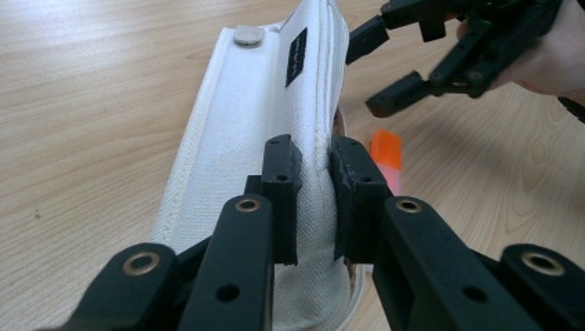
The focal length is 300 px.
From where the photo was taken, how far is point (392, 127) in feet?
0.937

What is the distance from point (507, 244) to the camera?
243 mm

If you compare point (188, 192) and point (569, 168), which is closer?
point (188, 192)

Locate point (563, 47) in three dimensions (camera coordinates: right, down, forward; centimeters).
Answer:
(17.9, -7.8, 19.7)

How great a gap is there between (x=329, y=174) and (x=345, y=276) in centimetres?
3.7

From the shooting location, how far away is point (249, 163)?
0.190m

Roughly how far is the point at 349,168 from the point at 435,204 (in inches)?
7.30

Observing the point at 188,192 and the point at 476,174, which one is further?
the point at 476,174

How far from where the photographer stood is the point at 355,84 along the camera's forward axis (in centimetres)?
30.8

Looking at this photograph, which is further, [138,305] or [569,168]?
[569,168]

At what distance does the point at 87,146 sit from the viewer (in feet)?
0.608

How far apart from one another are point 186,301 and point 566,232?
34.6cm

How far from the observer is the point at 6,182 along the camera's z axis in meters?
0.161

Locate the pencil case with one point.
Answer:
[276,116]

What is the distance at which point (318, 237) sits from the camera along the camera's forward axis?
9.9 cm

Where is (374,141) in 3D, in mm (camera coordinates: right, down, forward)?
(68, -20, 250)

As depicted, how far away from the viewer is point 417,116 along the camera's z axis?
30.9 cm

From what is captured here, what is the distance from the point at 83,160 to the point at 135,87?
0.071 meters
